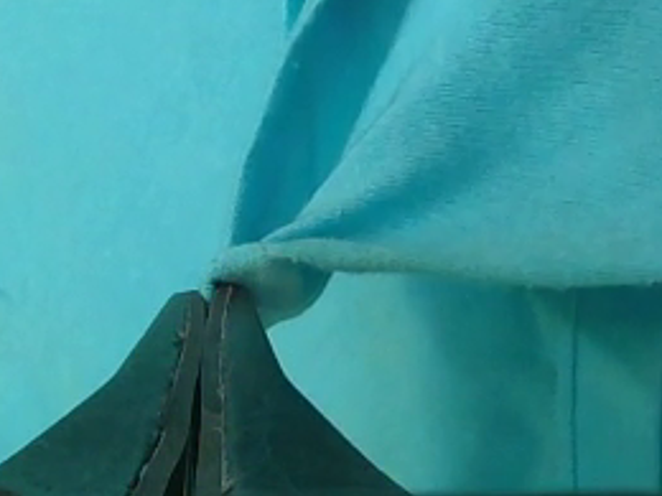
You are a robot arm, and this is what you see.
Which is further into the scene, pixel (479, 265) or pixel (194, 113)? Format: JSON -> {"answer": "pixel (194, 113)"}
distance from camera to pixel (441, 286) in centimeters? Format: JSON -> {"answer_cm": 21.2}
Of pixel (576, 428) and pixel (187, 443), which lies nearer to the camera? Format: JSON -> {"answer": "pixel (187, 443)"}
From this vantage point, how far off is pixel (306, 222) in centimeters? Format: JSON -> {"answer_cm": 15.5}
